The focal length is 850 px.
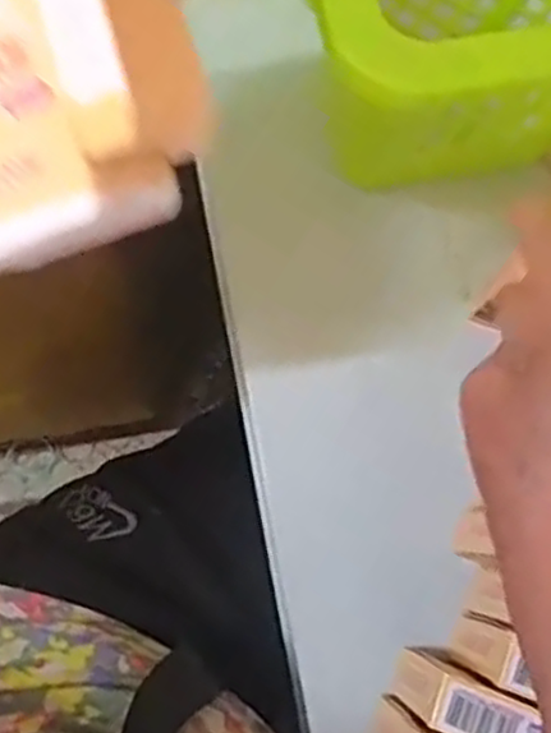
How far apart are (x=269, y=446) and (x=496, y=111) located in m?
0.192

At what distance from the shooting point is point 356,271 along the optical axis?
0.425 m

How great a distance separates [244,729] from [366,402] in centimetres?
16.1

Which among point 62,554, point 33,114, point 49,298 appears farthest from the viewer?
point 49,298

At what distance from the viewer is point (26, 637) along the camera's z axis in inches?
14.28

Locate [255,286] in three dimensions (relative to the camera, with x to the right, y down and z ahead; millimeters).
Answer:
(-11, -40, 424)

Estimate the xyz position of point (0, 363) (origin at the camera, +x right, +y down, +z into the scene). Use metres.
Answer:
(-0.304, -0.004, 0.915)

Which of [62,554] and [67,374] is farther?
[67,374]

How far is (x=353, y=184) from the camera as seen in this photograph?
41.7cm

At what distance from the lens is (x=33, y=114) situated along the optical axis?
237mm

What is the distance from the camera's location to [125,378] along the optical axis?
92.8cm

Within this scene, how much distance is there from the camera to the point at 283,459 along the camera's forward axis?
16.98 inches

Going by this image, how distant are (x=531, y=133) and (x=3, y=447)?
76.0cm

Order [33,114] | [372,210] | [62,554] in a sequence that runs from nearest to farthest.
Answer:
[33,114]
[372,210]
[62,554]

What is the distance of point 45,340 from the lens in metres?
0.908

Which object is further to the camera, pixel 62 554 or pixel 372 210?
pixel 62 554

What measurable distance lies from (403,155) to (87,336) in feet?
1.865

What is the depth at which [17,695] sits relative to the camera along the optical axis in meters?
0.332

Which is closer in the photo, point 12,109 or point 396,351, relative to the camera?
point 12,109

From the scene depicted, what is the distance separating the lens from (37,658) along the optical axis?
13.80 inches

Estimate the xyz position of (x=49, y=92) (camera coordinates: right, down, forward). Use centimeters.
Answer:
(-6.4, -7.7, 23.2)

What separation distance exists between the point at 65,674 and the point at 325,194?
24.9 cm

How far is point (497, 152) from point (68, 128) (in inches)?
9.42
